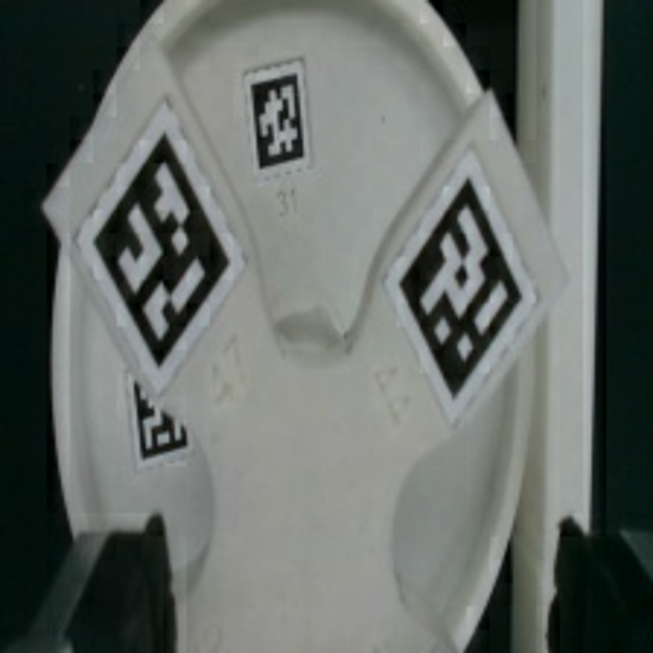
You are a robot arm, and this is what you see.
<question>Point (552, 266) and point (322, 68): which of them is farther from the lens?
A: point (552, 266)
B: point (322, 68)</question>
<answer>B</answer>
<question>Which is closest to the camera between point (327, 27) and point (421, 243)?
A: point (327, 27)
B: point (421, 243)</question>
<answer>B</answer>
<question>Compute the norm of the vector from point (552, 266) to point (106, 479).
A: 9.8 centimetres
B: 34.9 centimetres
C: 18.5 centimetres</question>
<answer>C</answer>
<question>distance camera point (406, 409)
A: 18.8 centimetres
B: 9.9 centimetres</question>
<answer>B</answer>
